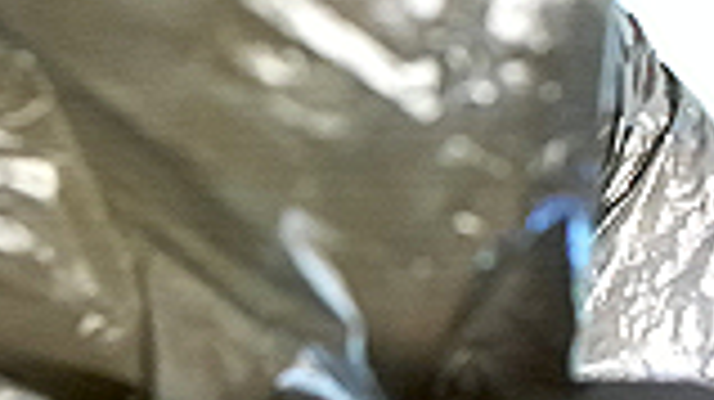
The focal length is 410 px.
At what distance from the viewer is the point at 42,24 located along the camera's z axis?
88mm

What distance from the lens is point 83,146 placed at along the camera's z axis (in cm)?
9.2

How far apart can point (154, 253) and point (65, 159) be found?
29mm

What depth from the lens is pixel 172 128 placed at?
94mm

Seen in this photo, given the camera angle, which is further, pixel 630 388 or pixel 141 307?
pixel 141 307

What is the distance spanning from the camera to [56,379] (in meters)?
0.093

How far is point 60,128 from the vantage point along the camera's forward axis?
91mm

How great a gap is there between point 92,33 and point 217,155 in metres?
0.037

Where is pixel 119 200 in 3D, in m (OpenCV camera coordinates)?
(-0.056, 0.000, 0.095)

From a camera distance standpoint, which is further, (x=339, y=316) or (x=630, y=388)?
(x=339, y=316)

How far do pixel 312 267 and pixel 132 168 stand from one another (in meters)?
0.048

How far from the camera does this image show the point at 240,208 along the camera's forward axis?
0.322 feet

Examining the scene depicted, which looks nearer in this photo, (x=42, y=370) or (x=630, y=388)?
(x=630, y=388)

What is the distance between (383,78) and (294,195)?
0.123ft

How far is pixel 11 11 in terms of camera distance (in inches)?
3.41

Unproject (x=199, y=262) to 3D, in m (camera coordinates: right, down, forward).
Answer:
(-0.039, 0.016, 0.101)

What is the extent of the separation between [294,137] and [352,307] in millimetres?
45

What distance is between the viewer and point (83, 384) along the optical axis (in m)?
0.094

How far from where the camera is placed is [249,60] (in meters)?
0.098

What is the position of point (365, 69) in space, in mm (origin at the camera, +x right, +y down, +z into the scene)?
(2, -33, 103)

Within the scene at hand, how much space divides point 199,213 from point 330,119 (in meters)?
0.039
